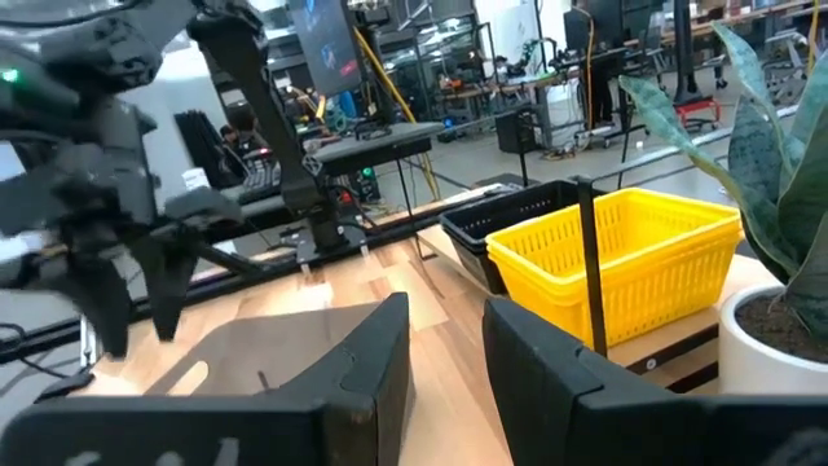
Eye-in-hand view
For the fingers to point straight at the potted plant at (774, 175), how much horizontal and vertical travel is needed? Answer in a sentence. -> Correction is 0.191 metres to the right and 0.006 metres up.
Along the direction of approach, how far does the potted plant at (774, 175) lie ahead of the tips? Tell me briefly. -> Something like 0.132 metres.
